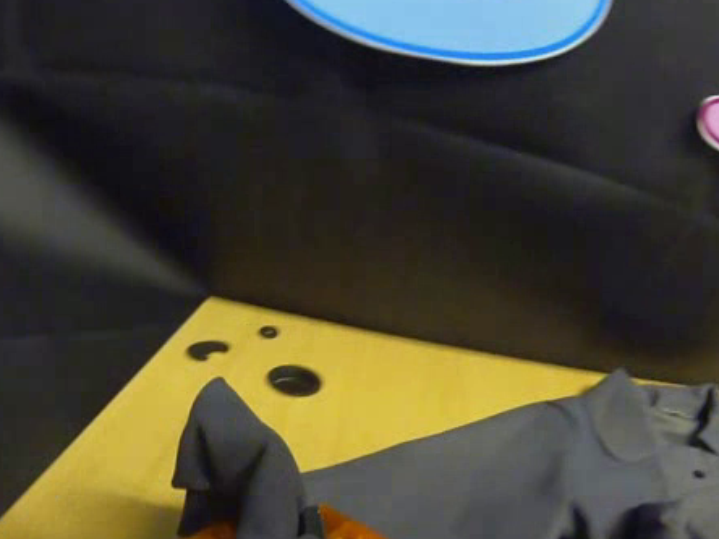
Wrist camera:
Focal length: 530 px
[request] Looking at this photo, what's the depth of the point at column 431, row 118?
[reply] Maybe 16.7 inches.
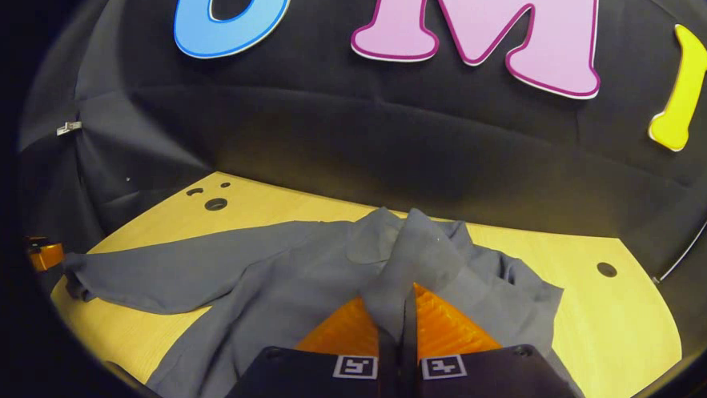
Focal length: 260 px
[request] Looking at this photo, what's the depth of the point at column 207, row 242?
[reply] Maybe 15.2 inches.
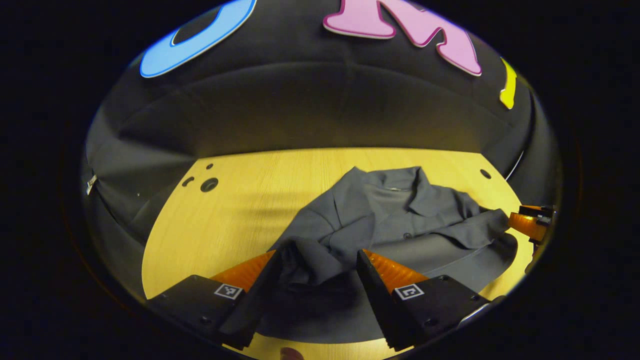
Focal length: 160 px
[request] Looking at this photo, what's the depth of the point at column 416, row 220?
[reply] Maybe 9.8 inches.
